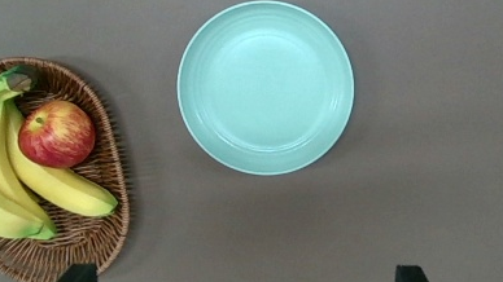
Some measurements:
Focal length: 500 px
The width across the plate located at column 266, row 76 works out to 198 mm.
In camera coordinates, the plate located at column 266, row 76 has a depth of 580 mm.
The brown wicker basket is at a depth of 616 mm.
